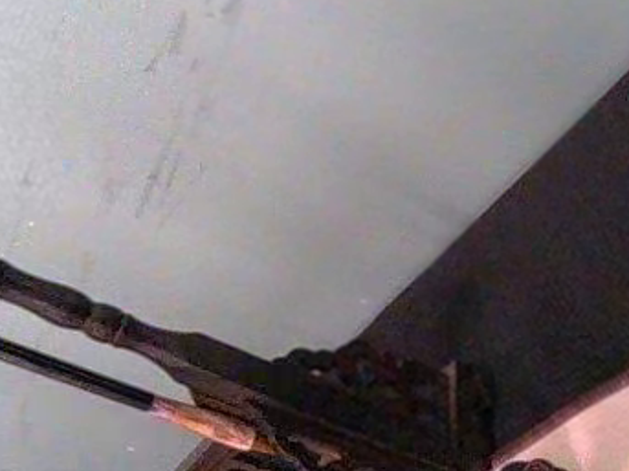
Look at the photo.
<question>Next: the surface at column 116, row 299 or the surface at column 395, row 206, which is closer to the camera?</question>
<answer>The surface at column 395, row 206</answer>
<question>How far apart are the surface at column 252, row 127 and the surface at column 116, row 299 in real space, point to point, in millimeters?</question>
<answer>~177 mm</answer>
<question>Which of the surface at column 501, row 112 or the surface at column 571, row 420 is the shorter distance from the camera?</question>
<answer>The surface at column 571, row 420</answer>
